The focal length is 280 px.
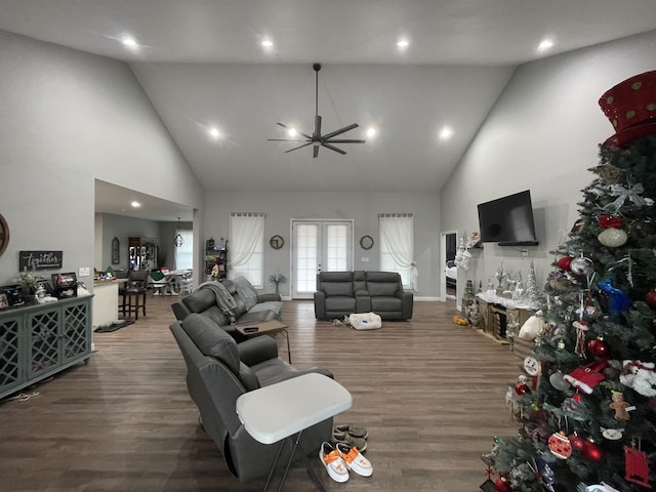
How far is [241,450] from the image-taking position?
1568 mm

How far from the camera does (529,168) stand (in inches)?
169

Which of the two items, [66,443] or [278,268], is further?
[278,268]

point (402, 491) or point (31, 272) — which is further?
point (31, 272)

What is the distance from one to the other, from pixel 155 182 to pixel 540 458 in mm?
6114

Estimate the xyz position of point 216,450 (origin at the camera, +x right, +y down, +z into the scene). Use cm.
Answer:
(-80, 146, 202)

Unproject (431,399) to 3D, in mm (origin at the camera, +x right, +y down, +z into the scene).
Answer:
(976, 1452, 2668)

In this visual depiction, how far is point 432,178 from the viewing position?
7273mm

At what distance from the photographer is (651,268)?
1.04 m

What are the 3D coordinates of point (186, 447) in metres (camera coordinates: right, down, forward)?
(-1.03, 1.46, 2.04)

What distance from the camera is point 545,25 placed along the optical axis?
2.92 meters

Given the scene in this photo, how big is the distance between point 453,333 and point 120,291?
247 inches

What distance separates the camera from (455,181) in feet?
22.4

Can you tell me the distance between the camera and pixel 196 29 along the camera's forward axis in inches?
118

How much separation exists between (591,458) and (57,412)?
369 centimetres

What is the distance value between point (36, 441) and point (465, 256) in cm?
649

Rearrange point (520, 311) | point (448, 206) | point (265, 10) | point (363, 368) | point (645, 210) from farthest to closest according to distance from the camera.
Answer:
point (448, 206)
point (520, 311)
point (363, 368)
point (265, 10)
point (645, 210)

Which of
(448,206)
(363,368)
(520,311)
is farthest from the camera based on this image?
(448,206)

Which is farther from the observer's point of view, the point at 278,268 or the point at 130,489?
the point at 278,268

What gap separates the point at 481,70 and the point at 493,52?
1.09 metres

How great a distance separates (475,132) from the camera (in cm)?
581

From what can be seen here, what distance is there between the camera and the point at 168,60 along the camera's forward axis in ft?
12.8

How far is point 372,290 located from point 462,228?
2530 millimetres
